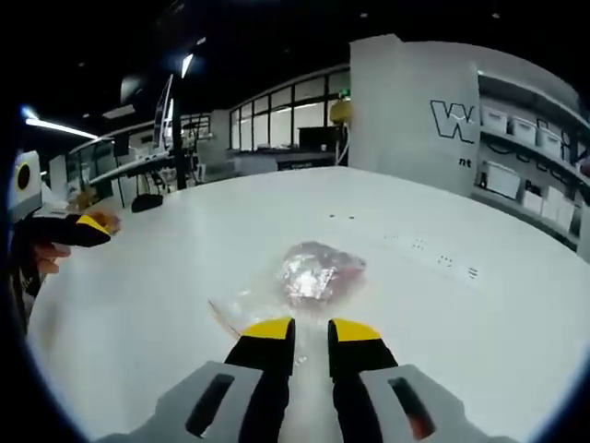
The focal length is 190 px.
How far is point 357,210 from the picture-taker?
0.362m

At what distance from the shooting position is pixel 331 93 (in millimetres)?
2959

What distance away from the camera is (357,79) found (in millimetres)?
1954

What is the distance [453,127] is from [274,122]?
4.050 metres

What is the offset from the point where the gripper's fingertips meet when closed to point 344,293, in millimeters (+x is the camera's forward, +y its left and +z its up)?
(36, -23, -3)

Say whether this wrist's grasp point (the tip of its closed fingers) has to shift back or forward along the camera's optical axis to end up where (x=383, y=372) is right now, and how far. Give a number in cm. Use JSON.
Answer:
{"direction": "back", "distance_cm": 7.7}

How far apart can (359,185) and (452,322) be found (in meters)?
0.503

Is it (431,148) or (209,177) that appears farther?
(209,177)

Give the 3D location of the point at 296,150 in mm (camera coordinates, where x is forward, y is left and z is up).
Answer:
(2224, 109, 936)

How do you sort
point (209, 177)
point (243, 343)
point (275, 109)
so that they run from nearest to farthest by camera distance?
point (243, 343)
point (209, 177)
point (275, 109)

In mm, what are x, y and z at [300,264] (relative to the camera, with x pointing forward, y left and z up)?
(200, 5, -38)

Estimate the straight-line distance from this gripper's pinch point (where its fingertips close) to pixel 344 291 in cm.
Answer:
4.6

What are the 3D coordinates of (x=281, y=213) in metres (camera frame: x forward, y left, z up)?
(0.340, 0.042, 0.025)

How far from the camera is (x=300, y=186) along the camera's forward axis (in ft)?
1.737

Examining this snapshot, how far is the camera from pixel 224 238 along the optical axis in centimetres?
25.3

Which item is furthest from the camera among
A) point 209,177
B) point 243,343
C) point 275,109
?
point 275,109

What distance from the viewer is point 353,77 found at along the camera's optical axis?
1.979 m

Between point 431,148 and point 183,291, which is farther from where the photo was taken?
point 431,148

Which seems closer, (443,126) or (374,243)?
(374,243)

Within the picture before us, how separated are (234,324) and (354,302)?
0.100 meters

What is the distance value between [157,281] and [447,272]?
331 millimetres

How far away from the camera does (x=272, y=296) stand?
0.525ft

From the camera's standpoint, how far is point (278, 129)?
13.800 ft

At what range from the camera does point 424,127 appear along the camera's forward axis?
1510 millimetres

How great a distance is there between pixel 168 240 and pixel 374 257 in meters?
0.291

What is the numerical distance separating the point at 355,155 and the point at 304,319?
2.466m

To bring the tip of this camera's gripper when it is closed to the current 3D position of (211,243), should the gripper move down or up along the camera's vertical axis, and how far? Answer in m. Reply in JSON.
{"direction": "up", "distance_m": 0.035}
